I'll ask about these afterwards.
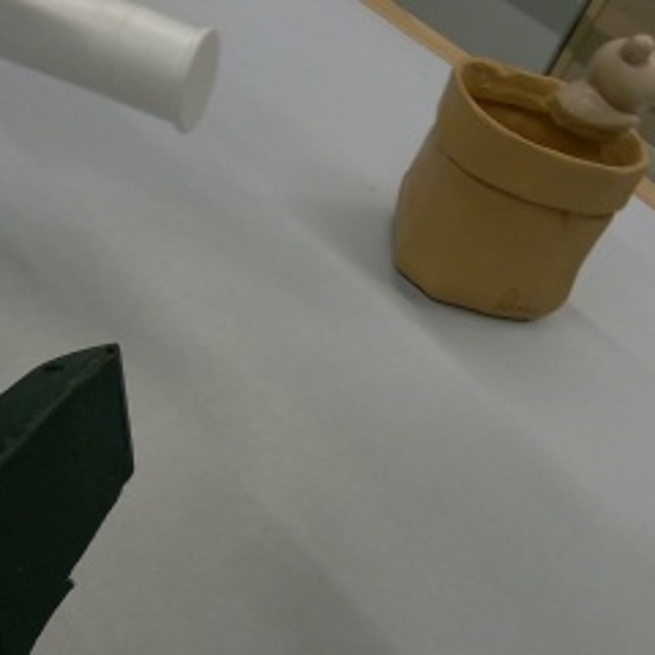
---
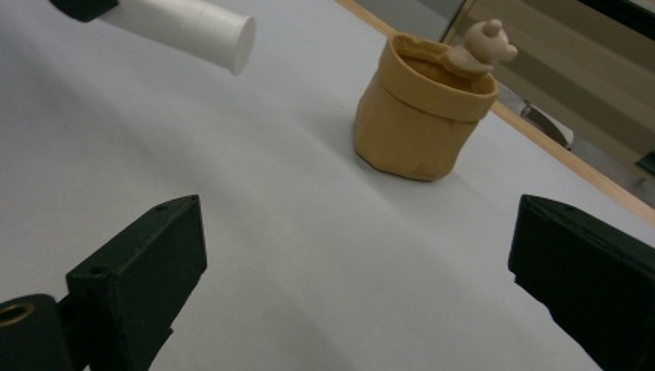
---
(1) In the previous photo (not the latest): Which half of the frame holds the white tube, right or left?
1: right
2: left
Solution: 2
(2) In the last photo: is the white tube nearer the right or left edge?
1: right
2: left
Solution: 2
